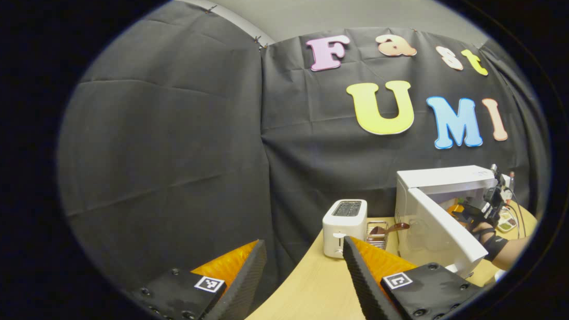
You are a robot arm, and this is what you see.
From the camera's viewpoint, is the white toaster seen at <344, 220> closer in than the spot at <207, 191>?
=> Yes.
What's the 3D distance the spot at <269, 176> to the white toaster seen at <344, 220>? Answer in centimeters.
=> 57.0 centimeters.
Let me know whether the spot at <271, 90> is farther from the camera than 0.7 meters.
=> Yes.
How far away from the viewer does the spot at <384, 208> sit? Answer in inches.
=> 27.3 inches.
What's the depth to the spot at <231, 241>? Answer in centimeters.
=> 62.0 centimeters.
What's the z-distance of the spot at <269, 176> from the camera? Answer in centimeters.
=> 94.2 centimeters.
